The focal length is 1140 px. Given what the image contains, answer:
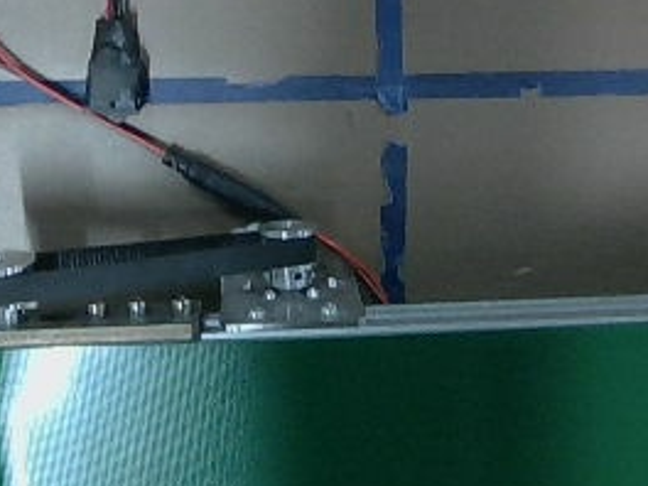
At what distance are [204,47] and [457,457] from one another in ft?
0.57

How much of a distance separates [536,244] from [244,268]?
5.38 inches

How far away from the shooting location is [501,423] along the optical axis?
1.232ft

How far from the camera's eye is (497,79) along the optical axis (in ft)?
1.45

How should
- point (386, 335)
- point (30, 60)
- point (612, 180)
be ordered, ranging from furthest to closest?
point (612, 180) > point (30, 60) > point (386, 335)

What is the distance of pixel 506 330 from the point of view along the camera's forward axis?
0.37 meters

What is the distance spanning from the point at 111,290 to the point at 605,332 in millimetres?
157

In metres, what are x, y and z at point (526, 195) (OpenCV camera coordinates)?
(0.079, -0.019, 0.454)

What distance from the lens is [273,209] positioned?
0.44 meters

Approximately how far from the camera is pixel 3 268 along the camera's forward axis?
1.192ft

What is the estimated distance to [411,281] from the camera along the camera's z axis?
1.505 ft

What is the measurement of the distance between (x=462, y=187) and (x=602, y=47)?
2.98 inches

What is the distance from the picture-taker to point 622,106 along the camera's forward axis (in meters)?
0.45

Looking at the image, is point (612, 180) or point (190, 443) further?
point (612, 180)

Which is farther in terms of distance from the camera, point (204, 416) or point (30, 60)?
point (30, 60)

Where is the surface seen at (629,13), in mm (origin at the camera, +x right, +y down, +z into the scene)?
(117, -88, 439)

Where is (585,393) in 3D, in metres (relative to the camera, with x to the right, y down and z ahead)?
(0.082, 0.047, 0.376)

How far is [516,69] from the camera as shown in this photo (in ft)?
1.45

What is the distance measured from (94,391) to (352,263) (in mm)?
129

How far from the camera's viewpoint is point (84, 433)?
36.6 centimetres

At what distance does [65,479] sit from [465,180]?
18.8 cm

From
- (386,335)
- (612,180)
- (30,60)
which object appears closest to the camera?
(386,335)
